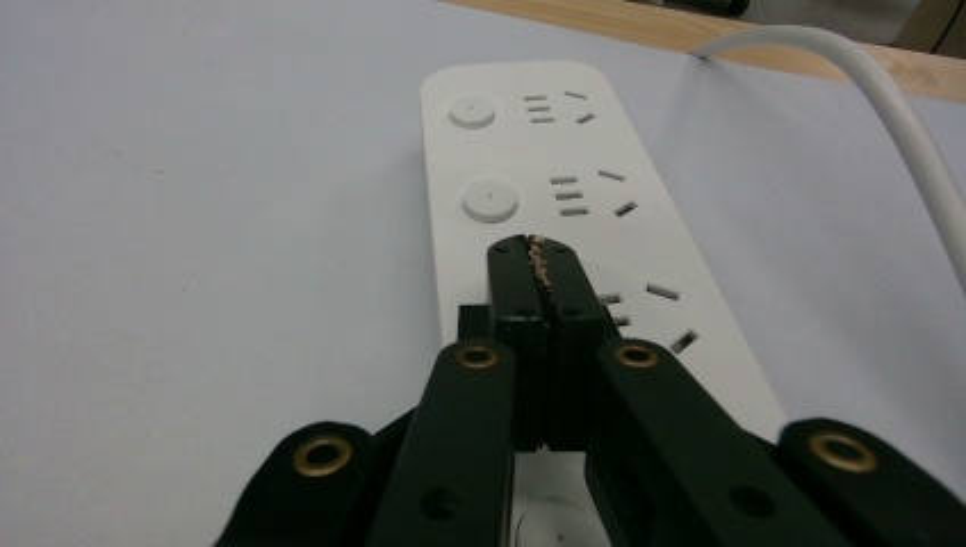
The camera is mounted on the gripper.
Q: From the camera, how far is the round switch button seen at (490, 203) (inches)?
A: Roughly 5.0 inches from the viewpoint.
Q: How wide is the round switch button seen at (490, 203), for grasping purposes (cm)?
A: It measures about 1.4 centimeters.
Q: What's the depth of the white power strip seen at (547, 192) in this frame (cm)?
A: Depth: 13.4 centimeters.
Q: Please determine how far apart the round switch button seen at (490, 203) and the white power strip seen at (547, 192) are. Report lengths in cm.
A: Around 1.7 centimeters.
